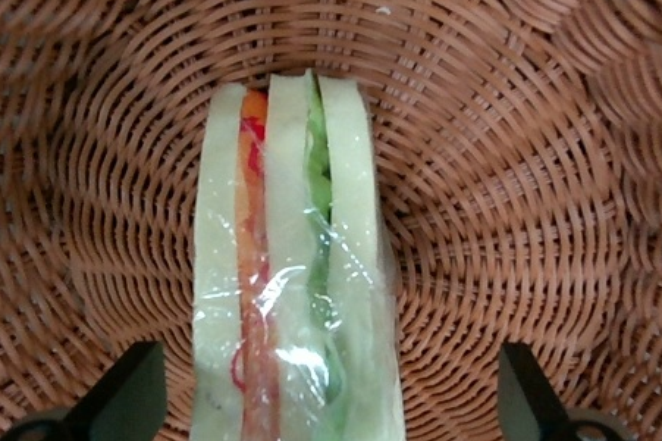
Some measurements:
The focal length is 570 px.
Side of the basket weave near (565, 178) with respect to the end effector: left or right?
Right.
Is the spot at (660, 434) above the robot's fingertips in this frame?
No.
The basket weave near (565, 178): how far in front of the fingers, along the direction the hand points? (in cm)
Roughly 3.3cm.
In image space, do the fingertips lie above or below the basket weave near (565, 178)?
Below.
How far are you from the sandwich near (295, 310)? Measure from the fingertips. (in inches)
Roughly 1.1in.
